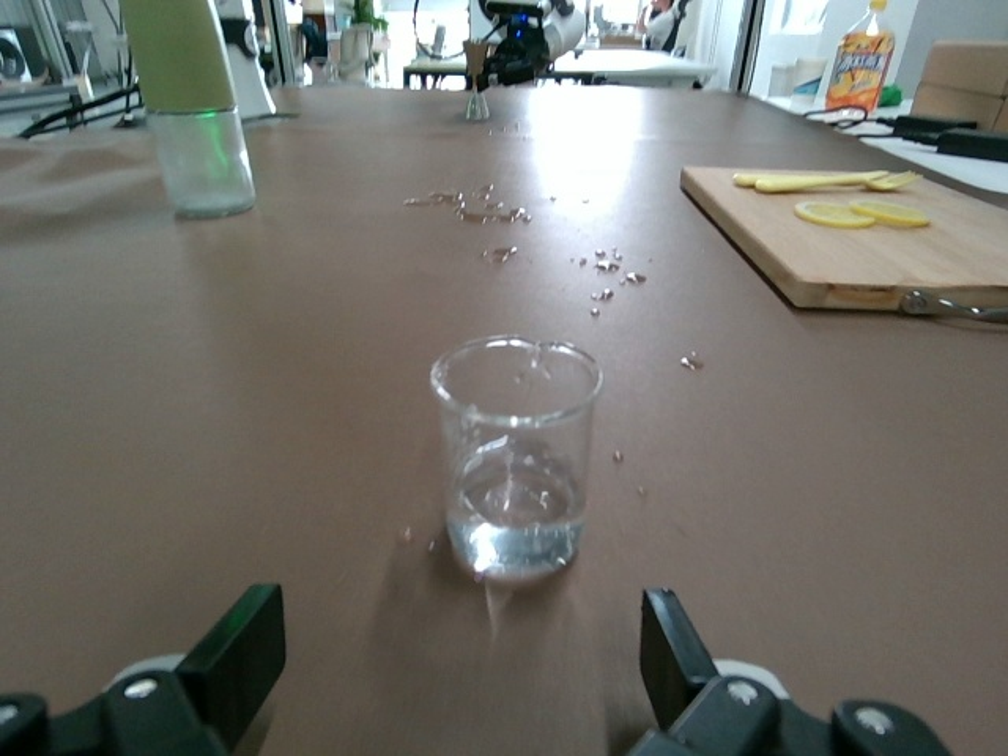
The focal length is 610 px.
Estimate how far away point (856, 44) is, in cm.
119.6
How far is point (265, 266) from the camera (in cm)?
41.9
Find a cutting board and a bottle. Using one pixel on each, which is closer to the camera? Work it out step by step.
Cutting board: pixel (835, 268), depth ≈ 37.2 cm
Bottle: pixel (867, 48), depth ≈ 118.9 cm
Comparison: 37.2 < 118.9
Closer: cutting board
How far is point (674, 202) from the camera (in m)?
0.578
